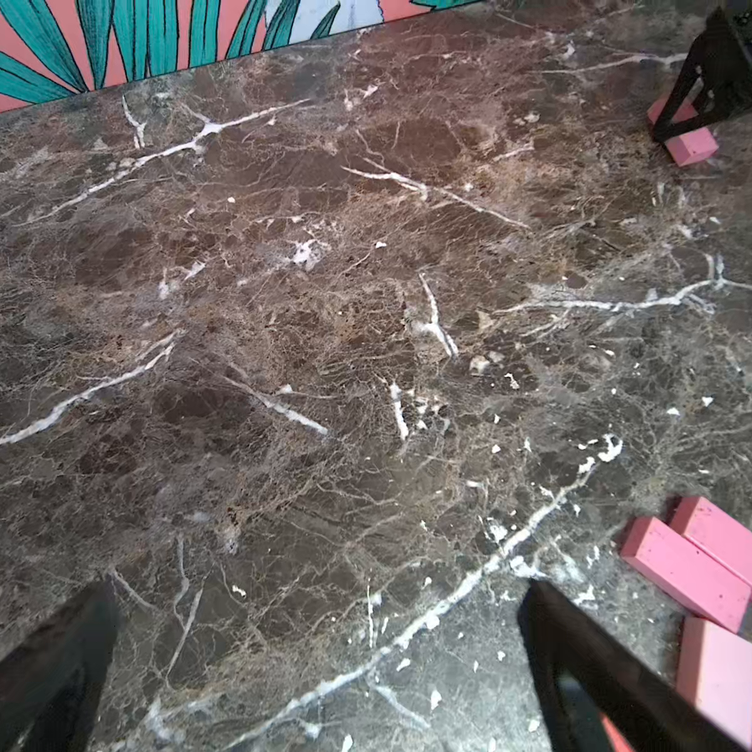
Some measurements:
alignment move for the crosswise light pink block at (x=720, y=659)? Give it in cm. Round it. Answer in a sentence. Translate 22 cm to the right and 15 cm down.
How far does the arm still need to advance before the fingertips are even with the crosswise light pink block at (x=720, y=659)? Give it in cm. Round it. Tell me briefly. 8 cm more.
